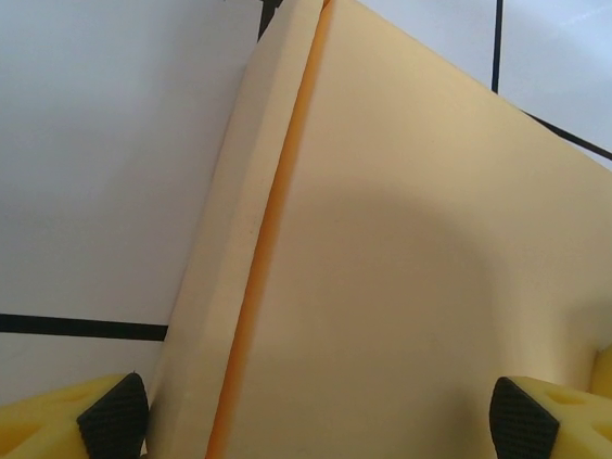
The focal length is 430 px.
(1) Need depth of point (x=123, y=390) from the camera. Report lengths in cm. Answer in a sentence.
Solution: From the look of it, point (x=123, y=390) is 8.4 centimetres from the camera.
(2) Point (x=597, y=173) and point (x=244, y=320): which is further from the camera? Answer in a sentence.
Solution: Looking at point (x=597, y=173) and point (x=244, y=320), the one further back is point (x=597, y=173).
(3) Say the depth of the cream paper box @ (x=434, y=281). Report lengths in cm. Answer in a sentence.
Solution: Looking through the camera, the cream paper box @ (x=434, y=281) is about 9.6 centimetres away.
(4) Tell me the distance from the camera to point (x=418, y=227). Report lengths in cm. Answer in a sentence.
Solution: From the viewpoint of this photo, point (x=418, y=227) is 9.5 centimetres away.
